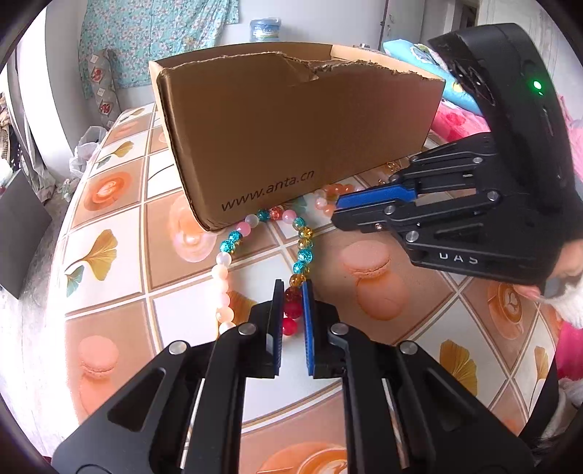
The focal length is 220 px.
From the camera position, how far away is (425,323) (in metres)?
0.13

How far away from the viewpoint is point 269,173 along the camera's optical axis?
0.15 m

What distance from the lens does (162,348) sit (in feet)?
0.35

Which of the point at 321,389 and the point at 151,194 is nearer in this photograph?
the point at 321,389

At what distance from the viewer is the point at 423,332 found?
12.2 centimetres

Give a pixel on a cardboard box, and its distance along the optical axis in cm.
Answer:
[292, 128], 13.4 cm

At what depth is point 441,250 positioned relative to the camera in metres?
0.09

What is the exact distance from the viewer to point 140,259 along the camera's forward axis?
5.78 inches

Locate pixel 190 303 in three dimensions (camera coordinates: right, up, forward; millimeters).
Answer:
(-66, -47, 129)

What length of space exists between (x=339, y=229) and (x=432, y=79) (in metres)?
0.20

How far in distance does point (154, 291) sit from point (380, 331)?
15.4 centimetres

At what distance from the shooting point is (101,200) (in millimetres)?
188

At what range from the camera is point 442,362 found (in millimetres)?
107

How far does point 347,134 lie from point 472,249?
0.13 m

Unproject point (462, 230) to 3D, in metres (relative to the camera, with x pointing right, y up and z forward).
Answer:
(0.084, 0.001, 0.086)

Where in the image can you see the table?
(109, 328)

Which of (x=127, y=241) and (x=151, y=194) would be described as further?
(x=151, y=194)

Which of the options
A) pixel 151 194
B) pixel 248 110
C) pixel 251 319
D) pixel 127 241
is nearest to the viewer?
pixel 251 319

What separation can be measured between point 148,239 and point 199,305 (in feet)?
0.26
